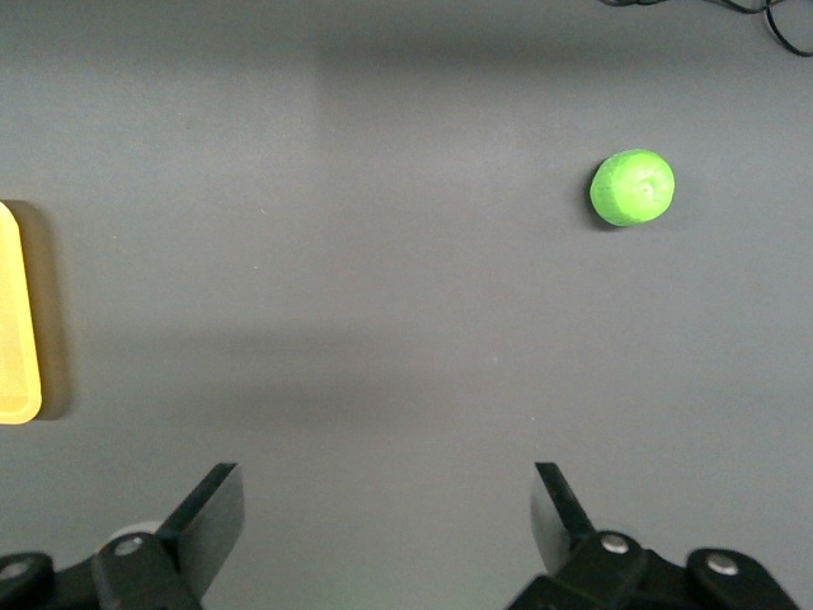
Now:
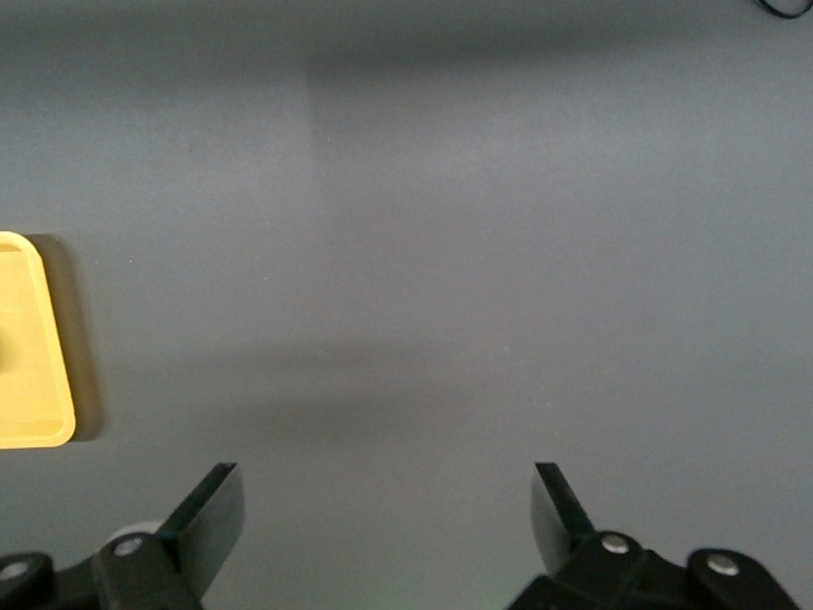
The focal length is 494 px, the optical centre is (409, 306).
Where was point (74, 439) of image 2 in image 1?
[38, 417]
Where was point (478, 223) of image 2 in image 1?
[478, 230]
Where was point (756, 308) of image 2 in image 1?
[744, 339]
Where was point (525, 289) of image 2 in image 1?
[519, 301]
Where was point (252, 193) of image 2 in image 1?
[249, 179]
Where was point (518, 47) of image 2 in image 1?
[536, 56]
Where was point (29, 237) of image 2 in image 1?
[7, 202]
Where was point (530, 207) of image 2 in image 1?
[532, 219]
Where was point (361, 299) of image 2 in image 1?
[352, 297]
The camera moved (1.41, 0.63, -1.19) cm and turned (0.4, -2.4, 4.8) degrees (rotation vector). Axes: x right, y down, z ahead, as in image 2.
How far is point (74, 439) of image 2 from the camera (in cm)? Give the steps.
Match in image 1: (38, 417)
Lens distortion: small
Corrected for the turn = (38, 417) rotated by (-0.4, 2.4, -4.8) degrees = (79, 446)
Shift in y = 446 - 439 = 7 px, too small to triangulate
Depth ≈ 62.5 cm
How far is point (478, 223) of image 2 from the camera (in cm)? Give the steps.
Match in image 1: (478, 230)
Lens distortion: small
Corrected for the turn = (478, 230) rotated by (-0.4, 2.4, -4.8) degrees = (493, 227)
Shift in x = 493 - 478 = 15 px
Pixels from centre = 493 - 409 = 84 px
Depth = (focal length · move right - pixels from centre · move ahead) / shift = (494 · 1.41 - 84 · (-1.19)) / 15 = (696.54 - (-99.96)) / 15 = 796.5 / 15 = 53.1 cm
